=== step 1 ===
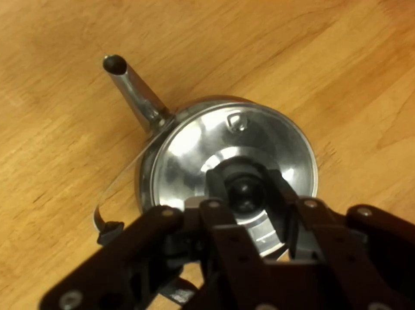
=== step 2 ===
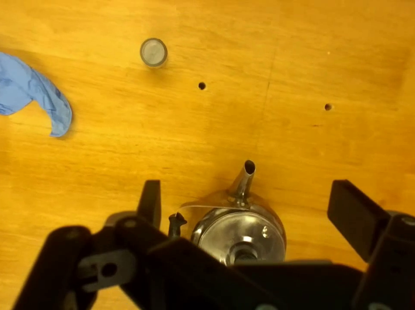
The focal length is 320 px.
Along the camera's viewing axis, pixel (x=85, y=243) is 10.1 cm out.
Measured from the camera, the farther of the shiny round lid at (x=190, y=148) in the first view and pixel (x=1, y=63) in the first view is pixel (x=1, y=63) in the first view.
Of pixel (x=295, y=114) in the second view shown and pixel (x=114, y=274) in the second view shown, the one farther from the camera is pixel (x=295, y=114) in the second view shown.
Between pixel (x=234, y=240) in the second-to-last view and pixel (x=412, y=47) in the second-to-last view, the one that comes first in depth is pixel (x=234, y=240) in the second-to-last view.
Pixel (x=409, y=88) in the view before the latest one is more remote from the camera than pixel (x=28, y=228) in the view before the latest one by 7.0 cm.
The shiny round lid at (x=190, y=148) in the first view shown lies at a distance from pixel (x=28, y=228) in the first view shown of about 15.1 cm.
